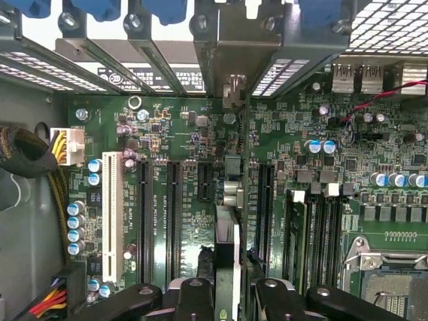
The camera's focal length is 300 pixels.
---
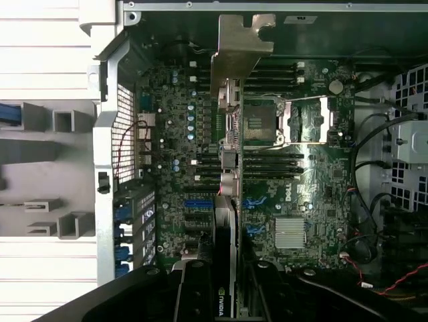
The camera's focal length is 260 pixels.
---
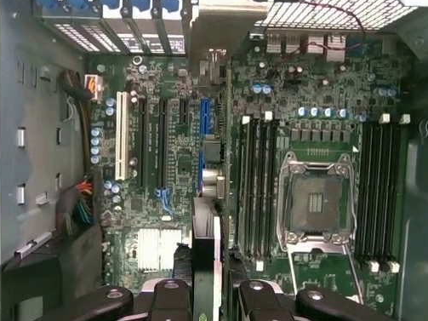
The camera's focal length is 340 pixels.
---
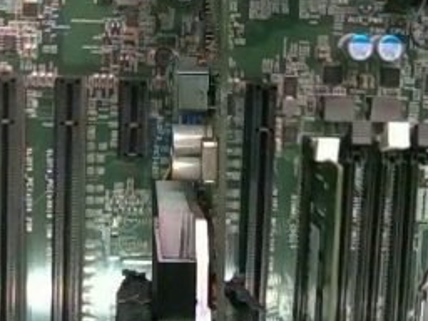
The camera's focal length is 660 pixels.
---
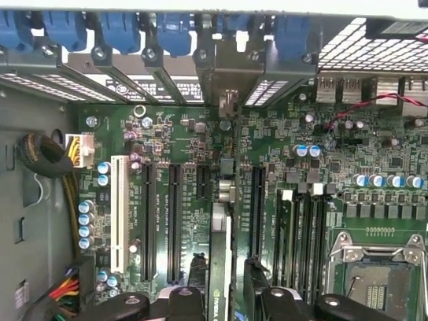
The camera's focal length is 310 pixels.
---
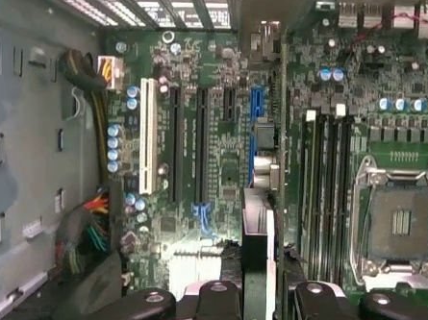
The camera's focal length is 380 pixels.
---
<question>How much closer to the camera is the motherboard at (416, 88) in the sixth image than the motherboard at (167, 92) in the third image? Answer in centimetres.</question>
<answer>5.9 centimetres.</answer>
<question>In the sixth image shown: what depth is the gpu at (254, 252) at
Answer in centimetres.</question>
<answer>13.2 centimetres.</answer>
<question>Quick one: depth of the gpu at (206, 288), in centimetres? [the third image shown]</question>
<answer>12.9 centimetres.</answer>
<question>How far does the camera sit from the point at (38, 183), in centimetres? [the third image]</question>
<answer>24.2 centimetres.</answer>
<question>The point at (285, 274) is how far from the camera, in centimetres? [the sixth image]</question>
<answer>12.7 centimetres.</answer>
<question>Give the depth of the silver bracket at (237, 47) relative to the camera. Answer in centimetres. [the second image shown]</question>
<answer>11.5 centimetres.</answer>
